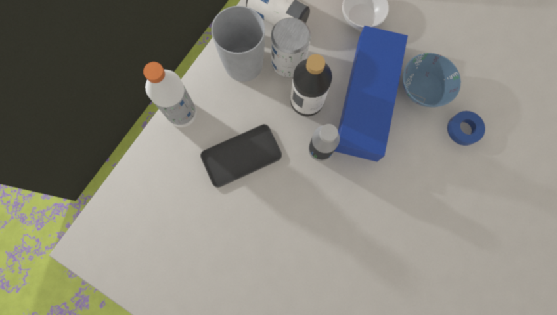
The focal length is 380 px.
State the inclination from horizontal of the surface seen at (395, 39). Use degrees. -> 0°
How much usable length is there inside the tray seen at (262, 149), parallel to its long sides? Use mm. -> 145 mm
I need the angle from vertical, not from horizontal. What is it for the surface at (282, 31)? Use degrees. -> 90°
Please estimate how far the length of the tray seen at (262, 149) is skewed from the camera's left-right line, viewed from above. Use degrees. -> 25°
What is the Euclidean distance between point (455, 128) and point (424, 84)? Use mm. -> 111 mm
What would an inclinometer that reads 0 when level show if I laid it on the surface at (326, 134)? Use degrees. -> 1°
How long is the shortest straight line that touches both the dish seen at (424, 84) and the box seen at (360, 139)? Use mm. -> 6 mm
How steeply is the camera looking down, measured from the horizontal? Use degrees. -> 77°
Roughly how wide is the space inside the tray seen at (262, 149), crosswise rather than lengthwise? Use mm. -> 76 mm
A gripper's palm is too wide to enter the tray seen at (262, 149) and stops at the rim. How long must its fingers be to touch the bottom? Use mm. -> 8 mm
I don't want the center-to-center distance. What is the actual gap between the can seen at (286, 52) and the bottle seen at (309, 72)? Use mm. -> 23 mm
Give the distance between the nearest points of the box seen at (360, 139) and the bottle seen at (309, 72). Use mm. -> 41 mm
